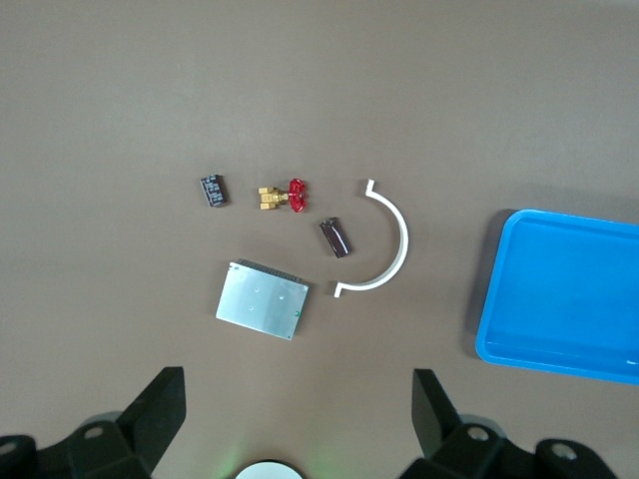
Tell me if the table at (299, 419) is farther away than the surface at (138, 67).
Yes.
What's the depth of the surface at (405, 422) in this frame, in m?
0.701
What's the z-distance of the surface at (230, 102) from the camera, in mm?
604
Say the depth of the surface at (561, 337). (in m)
0.663
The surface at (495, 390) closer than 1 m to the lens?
Yes.
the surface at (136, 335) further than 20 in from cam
Yes.
